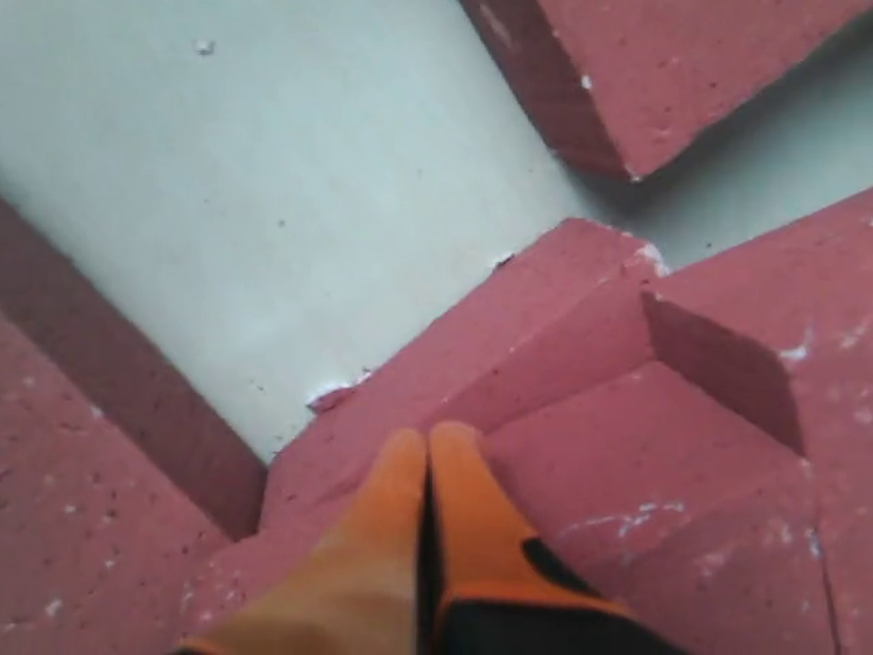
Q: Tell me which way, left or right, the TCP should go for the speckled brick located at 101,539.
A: left
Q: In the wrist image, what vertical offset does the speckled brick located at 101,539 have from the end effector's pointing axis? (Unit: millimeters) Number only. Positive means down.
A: 28
